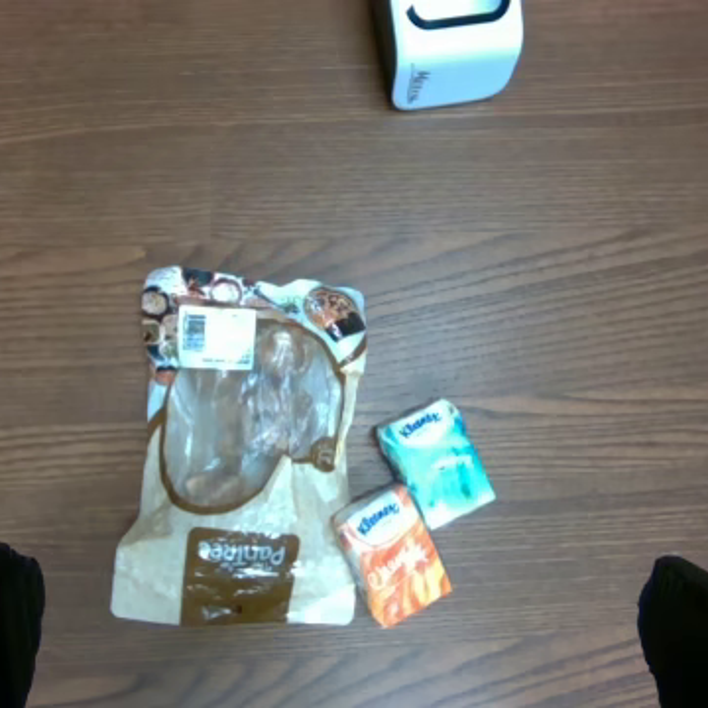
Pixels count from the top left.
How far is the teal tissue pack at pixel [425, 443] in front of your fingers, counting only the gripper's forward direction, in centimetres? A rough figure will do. 28 cm from the fingertips.
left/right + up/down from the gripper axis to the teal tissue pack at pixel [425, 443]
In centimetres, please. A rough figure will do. To center the teal tissue pack at pixel [425, 443] on the tool axis, the gripper moves 6 cm to the right and 16 cm down.
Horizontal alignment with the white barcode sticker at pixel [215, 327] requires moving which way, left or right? Going by the photo, left.
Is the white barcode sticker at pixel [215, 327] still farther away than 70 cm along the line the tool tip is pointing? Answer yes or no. No.
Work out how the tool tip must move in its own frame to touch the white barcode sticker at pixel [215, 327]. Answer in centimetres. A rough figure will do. Shift 8 cm to the left, 9 cm down and 31 cm forward.
